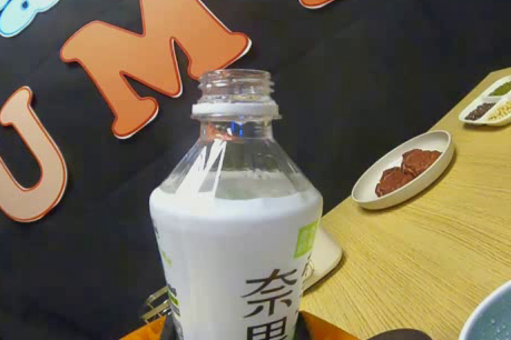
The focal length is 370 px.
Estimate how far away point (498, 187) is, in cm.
34.8
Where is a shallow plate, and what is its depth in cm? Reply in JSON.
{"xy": [431, 140], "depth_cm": 54.4}
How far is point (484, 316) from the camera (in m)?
0.104
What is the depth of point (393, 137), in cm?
70.8
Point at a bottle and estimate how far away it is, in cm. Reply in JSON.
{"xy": [238, 201], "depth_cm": 9.6}
